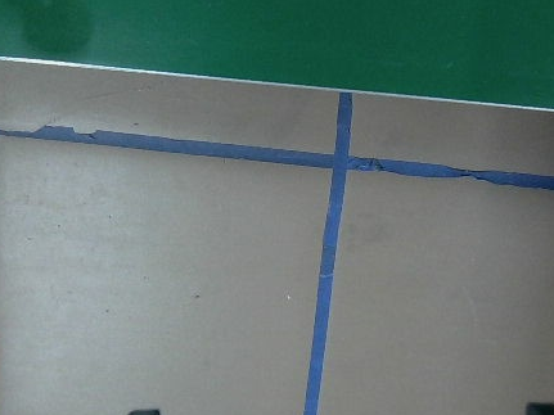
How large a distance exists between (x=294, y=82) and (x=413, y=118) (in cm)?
11.4

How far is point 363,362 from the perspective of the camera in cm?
45.2

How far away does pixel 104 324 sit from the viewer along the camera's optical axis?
451 mm

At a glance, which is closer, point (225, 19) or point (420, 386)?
point (225, 19)

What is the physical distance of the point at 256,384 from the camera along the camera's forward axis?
45.6 cm

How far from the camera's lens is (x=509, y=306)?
44.2 cm

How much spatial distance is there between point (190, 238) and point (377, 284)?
14.2cm

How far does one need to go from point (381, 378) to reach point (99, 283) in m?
0.223

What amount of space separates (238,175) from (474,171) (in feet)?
0.559

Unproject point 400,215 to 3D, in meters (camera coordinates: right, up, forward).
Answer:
(0.090, -0.006, 0.433)

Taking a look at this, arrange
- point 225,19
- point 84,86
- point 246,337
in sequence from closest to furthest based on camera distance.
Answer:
1. point 225,19
2. point 84,86
3. point 246,337

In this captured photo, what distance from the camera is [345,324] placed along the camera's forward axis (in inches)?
17.61

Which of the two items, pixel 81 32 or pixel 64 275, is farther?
pixel 64 275

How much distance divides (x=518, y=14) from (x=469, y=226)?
156 millimetres

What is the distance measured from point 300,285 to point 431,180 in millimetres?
123

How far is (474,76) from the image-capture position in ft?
1.132

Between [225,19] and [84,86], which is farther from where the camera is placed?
[84,86]

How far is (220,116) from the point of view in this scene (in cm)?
42.4

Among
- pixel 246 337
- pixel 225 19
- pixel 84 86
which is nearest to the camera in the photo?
pixel 225 19

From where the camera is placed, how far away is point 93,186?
1.425 ft

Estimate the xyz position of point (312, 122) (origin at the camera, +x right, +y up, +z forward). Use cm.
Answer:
(2.6, 6.0, 42.4)

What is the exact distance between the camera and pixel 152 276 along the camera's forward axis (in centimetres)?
44.4

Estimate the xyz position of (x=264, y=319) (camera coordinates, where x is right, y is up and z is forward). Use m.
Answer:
(-0.010, -0.084, 0.448)
